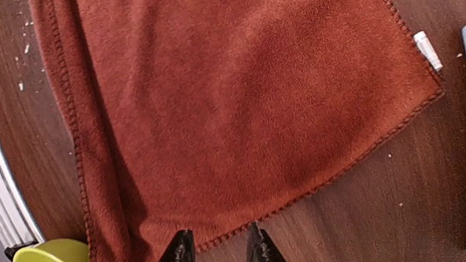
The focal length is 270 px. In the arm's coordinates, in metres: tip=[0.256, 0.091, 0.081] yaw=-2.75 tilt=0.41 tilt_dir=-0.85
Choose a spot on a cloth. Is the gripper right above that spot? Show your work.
Cloth: at (231, 55)
Going straight down, the gripper lands at: (236, 181)
Gap right in the picture ≈ -0.002 m
Gap up in the picture ≈ 0.077 m
Picture right, in the arm's axes = (cos(yaw), sin(yaw)) = (cos(-2.75), sin(-2.75)) = (-0.924, -0.382)
Picture up, in the arm's axes = (-sin(yaw), cos(yaw)) = (0.382, -0.924)
Move = gap right × picture right + gap up × picture up = -0.002 × (-0.924, -0.382) + 0.077 × (0.382, -0.924) = (0.031, -0.070) m
Target = tip + move = (0.256, 0.091) + (0.031, -0.070) = (0.287, 0.021) m
Length of the move = √(0.031² + (-0.070)²) = 0.077 m
Lined up (within 0.02 m)? 0.077 ≥ 0.02, so no
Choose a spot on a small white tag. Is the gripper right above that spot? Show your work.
Small white tag: at (421, 39)
Going straight down, the gripper lands at: (236, 181)
Gap right in the picture ≈ 0.126 m
Gap up in the picture ≈ 0.088 m
Picture right, in the arm's axes = (cos(yaw), sin(yaw)) = (cos(-2.75), sin(-2.75)) = (-0.924, -0.382)
Picture up, in the arm's axes = (-sin(yaw), cos(yaw)) = (0.382, -0.924)
Move = gap right × picture right + gap up × picture up = 0.126 × (-0.924, -0.382) + 0.088 × (0.382, -0.924) = (-0.083, -0.129) m
Target = tip + move = (0.256, 0.091) + (-0.083, -0.129) = (0.173, -0.038) m
Length of the move = √((-0.083)² + (-0.129)²) = 0.153 m
Lined up (within 0.02 m)? 0.153 ≥ 0.02, so no
